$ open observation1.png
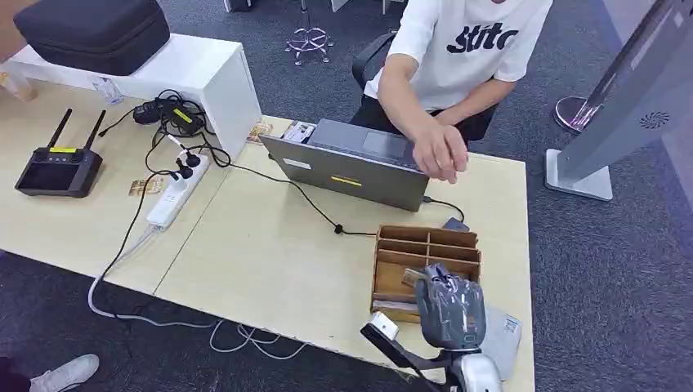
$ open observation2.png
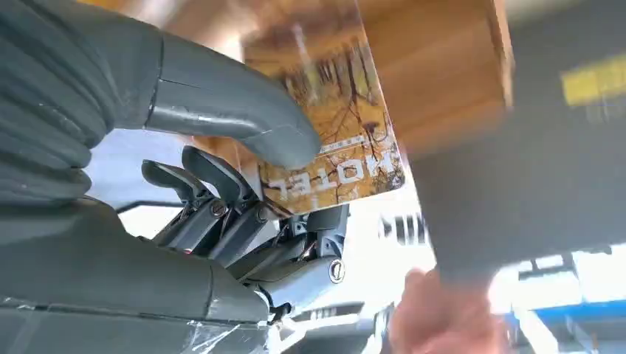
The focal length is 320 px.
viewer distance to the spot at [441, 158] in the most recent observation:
0.285 metres.
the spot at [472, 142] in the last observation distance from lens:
0.280 metres.
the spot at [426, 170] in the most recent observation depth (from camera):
0.288 metres.
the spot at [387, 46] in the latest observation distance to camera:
0.202 metres.
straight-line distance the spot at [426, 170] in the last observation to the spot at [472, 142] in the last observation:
0.046 metres.
